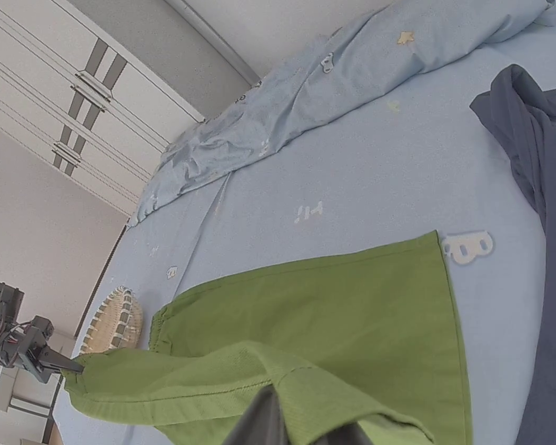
> what depth is the point at (283, 100) at
(in inches)
24.5 inches
> Tell me the distance between the camera and the point at (118, 332). (in inches)
19.3 inches
> Quick one: the point at (262, 300) or the point at (86, 129), which is farther out from the camera?
the point at (86, 129)
> From where this photo was taken, how far away is the point at (124, 161)? (in inches)
67.8 inches
> Tell me the distance between the point at (86, 129) and the point at (262, 300). (in inches)
72.0 inches
> Guess how far the point at (396, 196) is from the lens. (in inches)
12.4 inches
